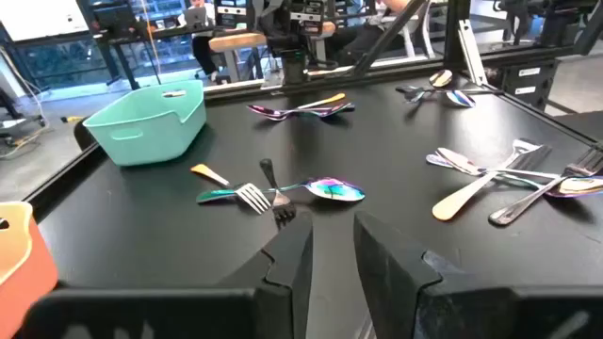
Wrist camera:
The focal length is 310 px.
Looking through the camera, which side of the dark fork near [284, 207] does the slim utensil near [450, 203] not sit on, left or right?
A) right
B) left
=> B)
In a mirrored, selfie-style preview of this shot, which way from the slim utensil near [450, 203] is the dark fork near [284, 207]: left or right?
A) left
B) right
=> B)
